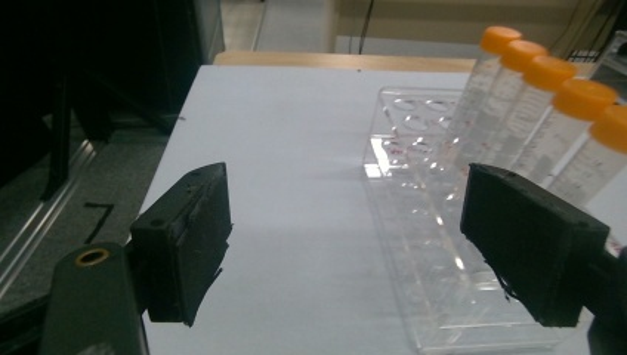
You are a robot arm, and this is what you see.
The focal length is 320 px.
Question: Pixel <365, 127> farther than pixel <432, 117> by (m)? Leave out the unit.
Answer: 0.114

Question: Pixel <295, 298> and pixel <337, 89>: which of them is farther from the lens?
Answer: pixel <337, 89>

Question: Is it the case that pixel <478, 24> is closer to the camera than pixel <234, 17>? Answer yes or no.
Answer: yes

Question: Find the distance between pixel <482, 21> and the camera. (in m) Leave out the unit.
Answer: 1.458

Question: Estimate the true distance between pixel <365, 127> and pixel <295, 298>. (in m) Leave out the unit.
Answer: 0.192

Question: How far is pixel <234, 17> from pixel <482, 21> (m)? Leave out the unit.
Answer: 1.996

